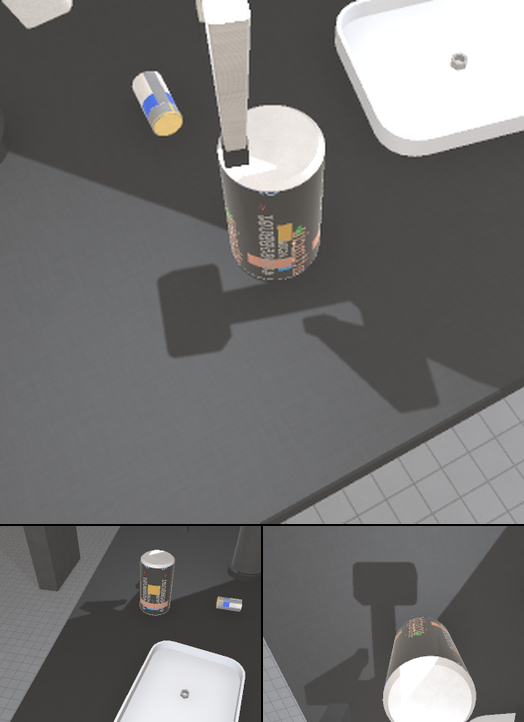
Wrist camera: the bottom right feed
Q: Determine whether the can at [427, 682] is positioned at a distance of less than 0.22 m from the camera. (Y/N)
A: Y
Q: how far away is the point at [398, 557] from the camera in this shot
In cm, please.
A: 25.6
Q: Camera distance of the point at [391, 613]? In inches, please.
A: 10.7
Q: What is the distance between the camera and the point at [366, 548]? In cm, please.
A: 25.7
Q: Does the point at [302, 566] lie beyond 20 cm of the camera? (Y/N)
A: Y
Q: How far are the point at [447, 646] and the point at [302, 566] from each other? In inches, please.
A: 7.0
